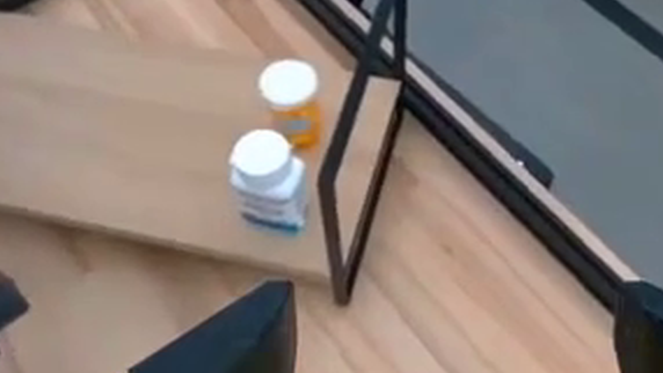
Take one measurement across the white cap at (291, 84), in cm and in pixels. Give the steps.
Actual size: about 4.5 cm
Opposite edges: (258, 84), (316, 84)
Size in pixels = 316 - 258 = 58 px
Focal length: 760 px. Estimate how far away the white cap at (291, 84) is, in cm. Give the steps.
Distance from the camera = focal length * actual size / size in pixels = 760 * 4.5 / 58 = 59.0 cm
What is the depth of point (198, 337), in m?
0.09
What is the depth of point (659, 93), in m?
1.82
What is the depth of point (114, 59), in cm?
68.6
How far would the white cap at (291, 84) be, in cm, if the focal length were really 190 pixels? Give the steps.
Distance from the camera = focal length * actual size / size in pixels = 190 * 4.5 / 58 = 14.7 cm
